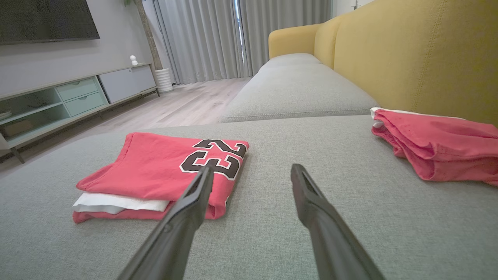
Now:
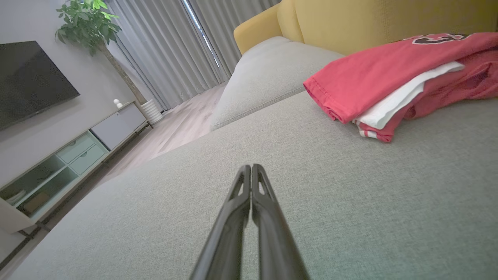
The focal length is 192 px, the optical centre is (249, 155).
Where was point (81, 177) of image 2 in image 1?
[72, 119]
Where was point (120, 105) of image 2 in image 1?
[135, 62]
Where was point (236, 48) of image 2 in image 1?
[266, 50]
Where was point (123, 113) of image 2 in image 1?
[136, 71]
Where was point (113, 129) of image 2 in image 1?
[120, 83]
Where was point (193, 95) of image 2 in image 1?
[210, 79]
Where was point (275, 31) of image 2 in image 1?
[308, 48]
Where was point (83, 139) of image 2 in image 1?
[88, 83]
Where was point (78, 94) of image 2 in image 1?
[97, 37]
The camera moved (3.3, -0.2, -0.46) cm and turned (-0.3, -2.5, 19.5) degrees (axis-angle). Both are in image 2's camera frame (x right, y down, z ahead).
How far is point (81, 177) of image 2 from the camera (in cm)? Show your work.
Same point in image 1: (72, 119)
Lens distortion: too large to triangulate
Depth by eye ~ 183.8 cm
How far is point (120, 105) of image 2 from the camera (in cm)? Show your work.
Same point in image 1: (135, 62)
Lens distortion: small
With the camera's turn undone = (135, 62) rotated by (0.3, 2.5, -19.5) degrees = (122, 104)
Parallax in x = 122 - 120 = 2 px, too small to triangulate
Depth by eye ~ 282.2 cm
